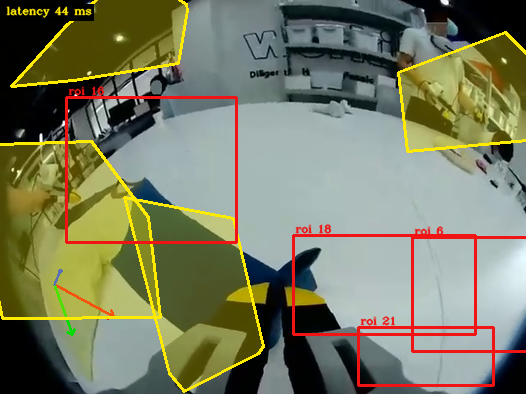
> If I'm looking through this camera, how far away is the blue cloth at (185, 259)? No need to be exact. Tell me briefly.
Close to 179 mm.
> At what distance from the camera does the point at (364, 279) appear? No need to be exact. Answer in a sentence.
The camera is 149 mm from the point at (364, 279).
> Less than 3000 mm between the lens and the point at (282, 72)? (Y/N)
Y
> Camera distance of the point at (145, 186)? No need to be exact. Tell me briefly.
Approximately 300 mm.
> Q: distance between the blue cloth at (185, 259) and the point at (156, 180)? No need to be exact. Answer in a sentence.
I'd say 236 mm.
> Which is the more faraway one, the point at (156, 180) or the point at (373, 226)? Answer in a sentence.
I'd go with the point at (156, 180).
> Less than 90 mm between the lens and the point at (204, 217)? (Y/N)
N
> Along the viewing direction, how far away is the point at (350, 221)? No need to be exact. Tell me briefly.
About 205 mm.
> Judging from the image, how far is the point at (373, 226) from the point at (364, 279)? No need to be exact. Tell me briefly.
approx 75 mm
